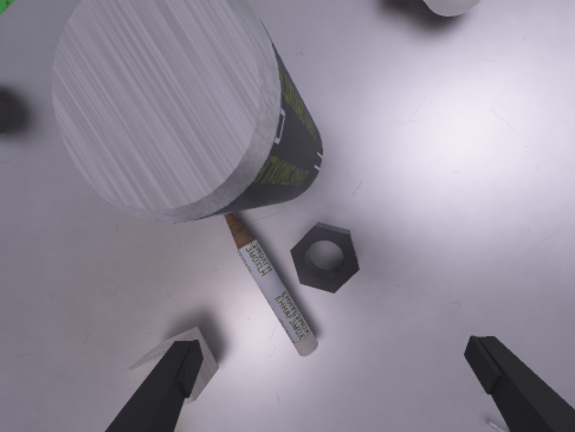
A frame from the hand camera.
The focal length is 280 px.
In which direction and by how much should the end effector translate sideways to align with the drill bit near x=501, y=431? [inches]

Right by 4.7 in

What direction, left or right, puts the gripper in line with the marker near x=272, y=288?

Left

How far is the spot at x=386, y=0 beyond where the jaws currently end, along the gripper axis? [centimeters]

13.5 cm

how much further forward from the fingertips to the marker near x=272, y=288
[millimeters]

73 mm

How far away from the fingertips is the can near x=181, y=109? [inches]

3.7 in

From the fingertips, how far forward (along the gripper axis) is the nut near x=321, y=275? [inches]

2.8 in

